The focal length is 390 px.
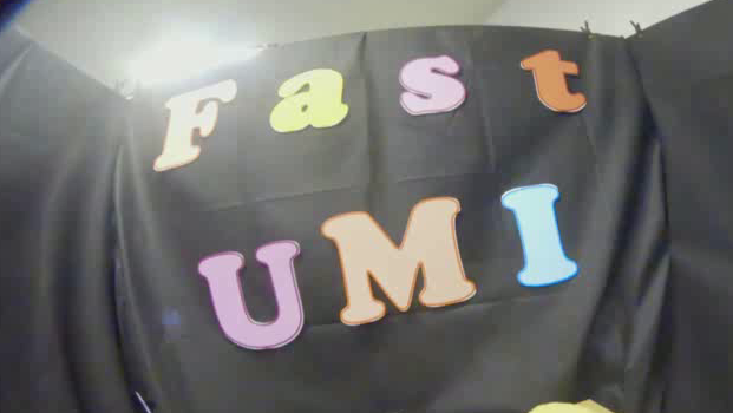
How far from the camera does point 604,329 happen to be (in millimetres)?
912

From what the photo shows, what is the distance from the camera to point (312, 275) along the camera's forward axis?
1.082m

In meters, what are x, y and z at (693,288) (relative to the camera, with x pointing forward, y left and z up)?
(0.782, -0.908, -0.224)

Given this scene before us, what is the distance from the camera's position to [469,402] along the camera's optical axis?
919mm

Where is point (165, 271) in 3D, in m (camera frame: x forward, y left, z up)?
(1.087, 0.643, -0.179)

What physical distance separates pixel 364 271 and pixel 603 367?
78.6 cm

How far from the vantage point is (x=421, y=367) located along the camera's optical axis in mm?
992

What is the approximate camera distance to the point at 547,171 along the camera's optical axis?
3.586 feet

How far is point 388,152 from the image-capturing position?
1.166m

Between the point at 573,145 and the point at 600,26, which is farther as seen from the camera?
the point at 600,26

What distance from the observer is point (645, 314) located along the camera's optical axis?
879 millimetres

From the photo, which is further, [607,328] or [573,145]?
[573,145]

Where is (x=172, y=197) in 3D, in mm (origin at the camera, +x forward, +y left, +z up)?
(1168, 645, 73)

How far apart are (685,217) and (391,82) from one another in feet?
3.415

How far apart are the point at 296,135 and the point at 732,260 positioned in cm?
132.5

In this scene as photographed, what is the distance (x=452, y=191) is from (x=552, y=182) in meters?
0.309

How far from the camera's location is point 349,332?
3.396 ft

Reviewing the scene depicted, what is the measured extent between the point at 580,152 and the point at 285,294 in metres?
1.018

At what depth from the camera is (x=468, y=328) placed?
1004 millimetres

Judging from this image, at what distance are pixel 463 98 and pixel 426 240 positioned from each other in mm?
546
